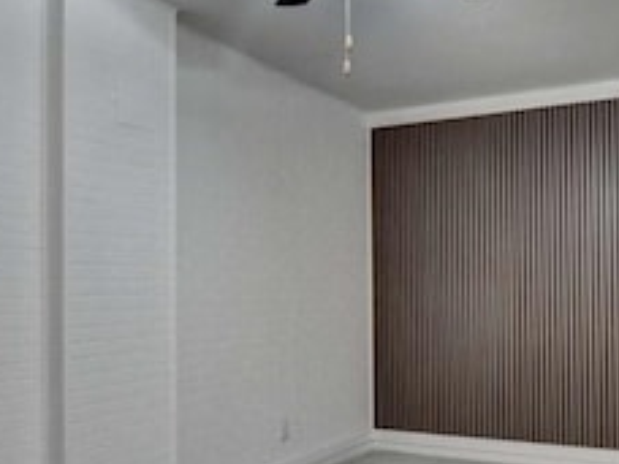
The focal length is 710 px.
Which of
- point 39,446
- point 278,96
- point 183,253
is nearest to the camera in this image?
point 39,446

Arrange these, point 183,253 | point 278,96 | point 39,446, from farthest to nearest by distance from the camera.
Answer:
point 278,96, point 183,253, point 39,446

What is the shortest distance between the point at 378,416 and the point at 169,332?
252cm

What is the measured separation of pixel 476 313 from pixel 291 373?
4.99 feet

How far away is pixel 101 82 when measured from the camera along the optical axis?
351 centimetres

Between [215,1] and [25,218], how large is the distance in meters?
1.41

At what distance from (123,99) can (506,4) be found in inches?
76.2

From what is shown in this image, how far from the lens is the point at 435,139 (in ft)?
18.5

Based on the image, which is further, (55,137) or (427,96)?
(427,96)

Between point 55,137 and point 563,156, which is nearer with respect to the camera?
point 55,137

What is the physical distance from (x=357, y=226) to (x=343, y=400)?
54.5 inches

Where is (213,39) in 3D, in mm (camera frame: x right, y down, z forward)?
(-525, -1107, 4358)

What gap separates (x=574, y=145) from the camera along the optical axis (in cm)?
502

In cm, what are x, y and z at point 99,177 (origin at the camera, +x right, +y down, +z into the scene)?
(-94, -24, 346)

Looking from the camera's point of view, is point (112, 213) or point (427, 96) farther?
point (427, 96)

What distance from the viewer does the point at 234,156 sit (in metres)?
4.53

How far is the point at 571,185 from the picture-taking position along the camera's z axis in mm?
5000

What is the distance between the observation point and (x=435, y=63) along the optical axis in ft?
15.0

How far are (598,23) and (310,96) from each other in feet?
6.94

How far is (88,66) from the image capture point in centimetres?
345

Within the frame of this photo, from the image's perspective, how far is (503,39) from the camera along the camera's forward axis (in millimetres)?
4074

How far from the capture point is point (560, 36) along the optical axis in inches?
158

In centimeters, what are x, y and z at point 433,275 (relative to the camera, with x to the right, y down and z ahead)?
(101, 35, 554)
